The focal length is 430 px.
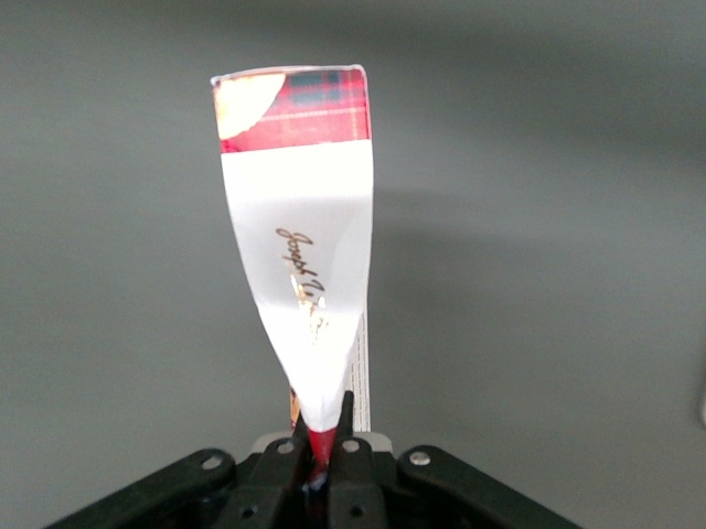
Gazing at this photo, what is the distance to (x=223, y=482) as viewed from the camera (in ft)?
0.342

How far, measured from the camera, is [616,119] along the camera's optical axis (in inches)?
16.84

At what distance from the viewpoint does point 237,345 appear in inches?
19.22

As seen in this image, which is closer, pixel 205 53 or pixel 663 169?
pixel 205 53

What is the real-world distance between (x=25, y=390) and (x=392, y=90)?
540 millimetres

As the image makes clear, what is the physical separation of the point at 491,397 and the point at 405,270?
0.617 feet

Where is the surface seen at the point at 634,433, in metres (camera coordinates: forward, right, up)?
(0.518, 0.340, -0.199)

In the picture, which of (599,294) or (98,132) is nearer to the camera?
(98,132)

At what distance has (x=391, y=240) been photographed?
1.505ft

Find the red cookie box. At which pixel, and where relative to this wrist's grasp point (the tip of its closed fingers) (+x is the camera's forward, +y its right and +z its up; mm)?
[300,254], offset (-41, -4, 57)

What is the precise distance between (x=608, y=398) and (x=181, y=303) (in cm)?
50.9

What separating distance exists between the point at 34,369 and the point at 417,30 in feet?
1.847

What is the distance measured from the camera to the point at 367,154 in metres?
0.118

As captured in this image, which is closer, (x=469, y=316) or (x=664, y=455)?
(x=469, y=316)

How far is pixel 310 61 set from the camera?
1.360ft

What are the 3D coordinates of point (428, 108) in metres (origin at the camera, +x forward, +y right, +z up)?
(0.425, 0.072, 0.161)

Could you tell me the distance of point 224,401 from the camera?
50.7 cm

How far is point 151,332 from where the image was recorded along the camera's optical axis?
19.09 inches
